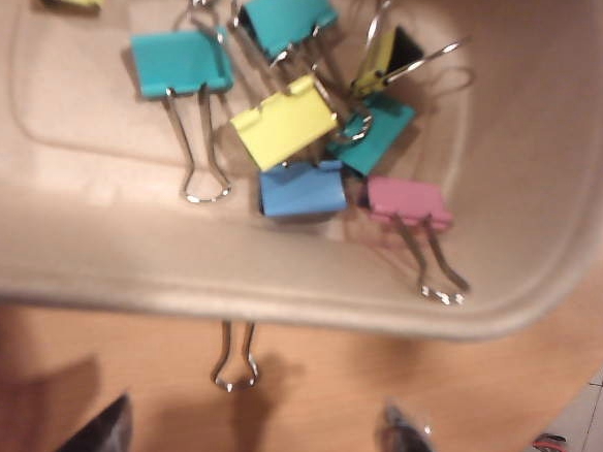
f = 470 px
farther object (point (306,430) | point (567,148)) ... point (306,430)
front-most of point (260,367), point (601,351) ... point (260,367)
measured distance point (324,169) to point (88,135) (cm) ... 6.6
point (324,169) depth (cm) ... 14.0
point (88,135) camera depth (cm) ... 12.8
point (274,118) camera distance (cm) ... 12.9
